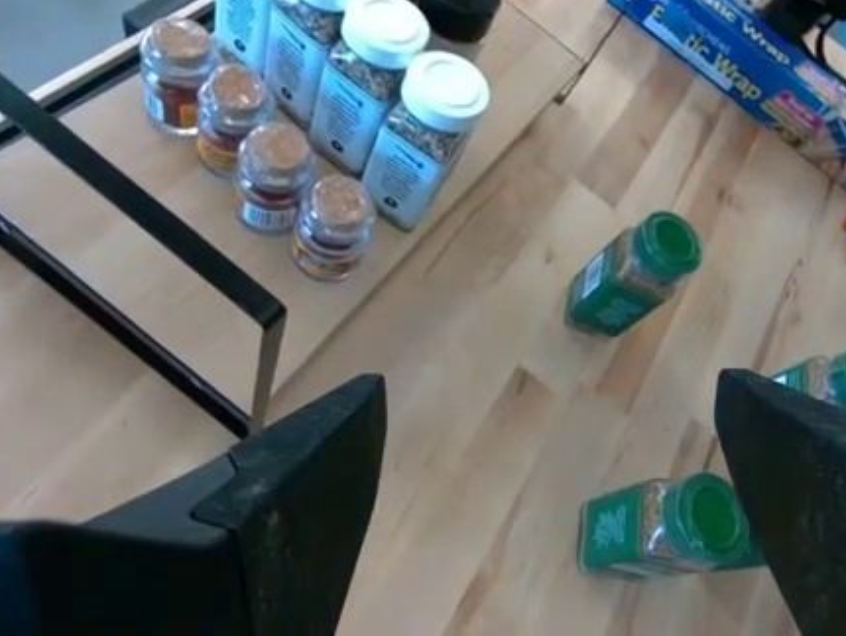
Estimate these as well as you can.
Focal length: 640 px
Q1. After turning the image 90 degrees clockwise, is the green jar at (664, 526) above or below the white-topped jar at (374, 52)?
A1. Below

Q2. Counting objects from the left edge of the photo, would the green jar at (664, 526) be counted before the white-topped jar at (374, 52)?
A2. No

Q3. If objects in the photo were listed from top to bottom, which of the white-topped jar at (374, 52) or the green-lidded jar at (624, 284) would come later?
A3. The green-lidded jar

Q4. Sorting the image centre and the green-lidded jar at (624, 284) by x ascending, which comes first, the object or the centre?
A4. The centre

